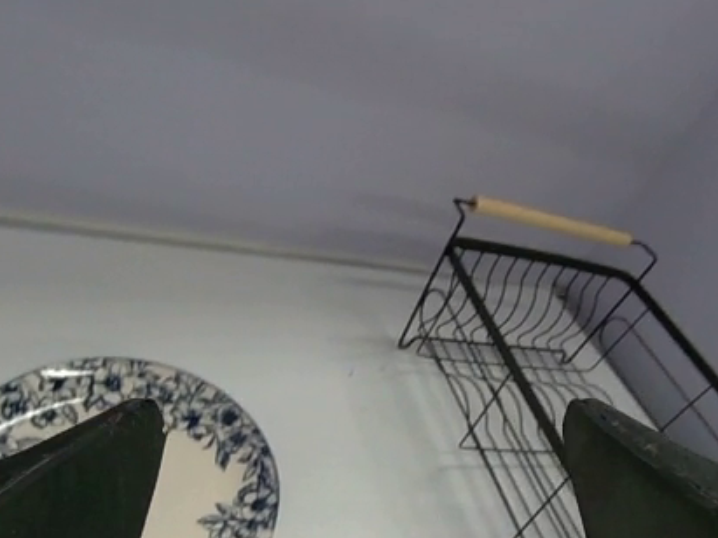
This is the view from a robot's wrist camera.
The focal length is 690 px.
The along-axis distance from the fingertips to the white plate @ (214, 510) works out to 12.5 cm.
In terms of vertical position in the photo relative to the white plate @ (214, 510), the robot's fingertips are further up.
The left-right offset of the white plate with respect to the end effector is 11.4 cm left.
